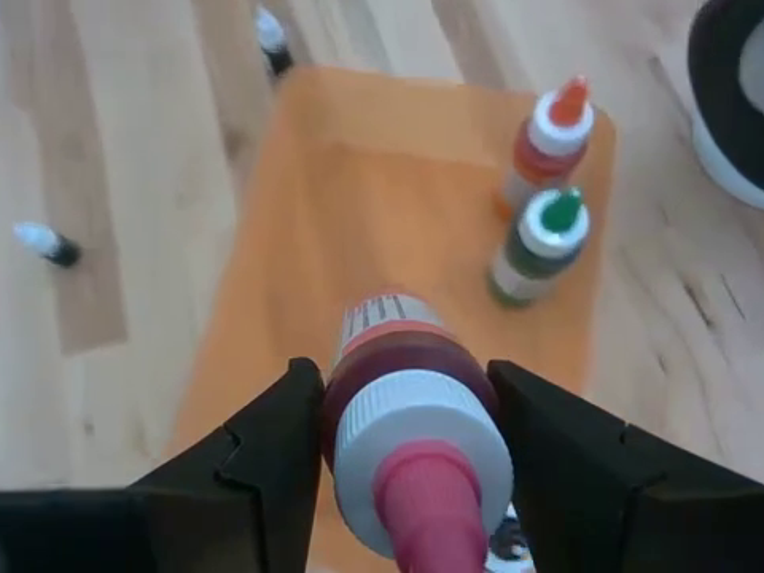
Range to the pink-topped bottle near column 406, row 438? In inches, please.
3
